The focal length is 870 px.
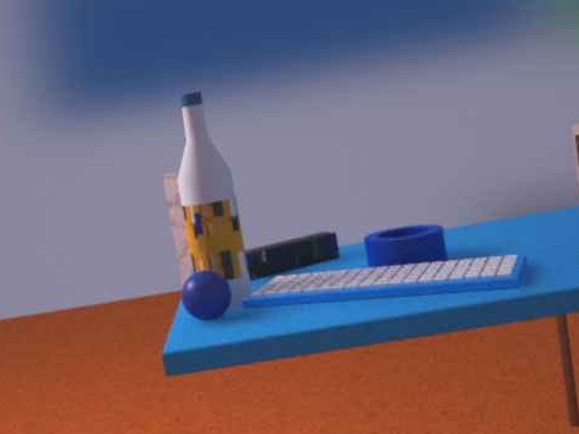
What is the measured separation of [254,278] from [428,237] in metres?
0.289

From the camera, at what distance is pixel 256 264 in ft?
4.536

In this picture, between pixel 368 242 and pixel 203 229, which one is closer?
pixel 203 229

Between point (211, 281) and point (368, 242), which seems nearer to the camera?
point (211, 281)

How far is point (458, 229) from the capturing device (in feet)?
5.087

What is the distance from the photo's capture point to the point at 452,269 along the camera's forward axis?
1.151 m

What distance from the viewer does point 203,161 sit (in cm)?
117.7

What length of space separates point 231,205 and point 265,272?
0.751 feet

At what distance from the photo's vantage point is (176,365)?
1.015m

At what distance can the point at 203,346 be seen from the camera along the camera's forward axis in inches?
39.98

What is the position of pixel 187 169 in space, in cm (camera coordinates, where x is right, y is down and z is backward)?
(-14.0, -6.5, -118.1)

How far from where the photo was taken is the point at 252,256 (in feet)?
4.522

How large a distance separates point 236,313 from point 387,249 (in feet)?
0.811

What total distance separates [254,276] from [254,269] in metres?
0.012

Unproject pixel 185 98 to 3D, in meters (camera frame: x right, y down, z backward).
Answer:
(-0.142, -0.162, -1.181)

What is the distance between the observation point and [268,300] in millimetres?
1168
